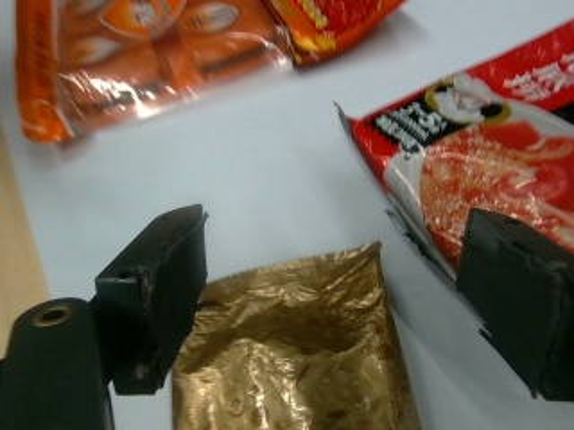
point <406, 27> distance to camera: 27 centimeters
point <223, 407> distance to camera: 14 centimeters
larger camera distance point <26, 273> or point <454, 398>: Point <26, 273>
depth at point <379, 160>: 17 centimeters
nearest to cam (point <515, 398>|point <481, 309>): Point <481, 309>
